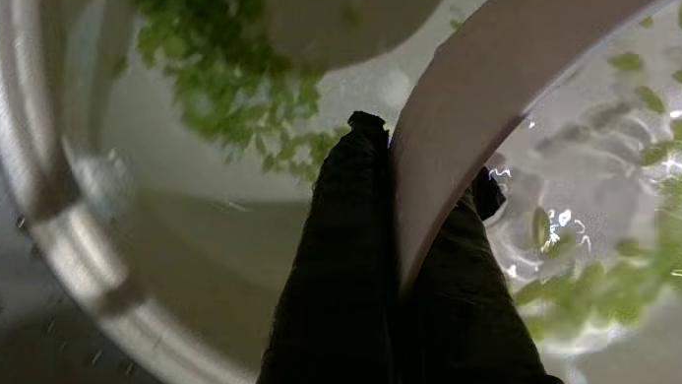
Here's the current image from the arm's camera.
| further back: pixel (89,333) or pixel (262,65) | Pixel (89,333). |
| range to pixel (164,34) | 22.7 centimetres. |
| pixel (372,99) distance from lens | 26.0 centimetres. |
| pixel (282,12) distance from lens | 23.5 centimetres. |
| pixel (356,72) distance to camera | 25.3 centimetres. |
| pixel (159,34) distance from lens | 22.6 centimetres. |
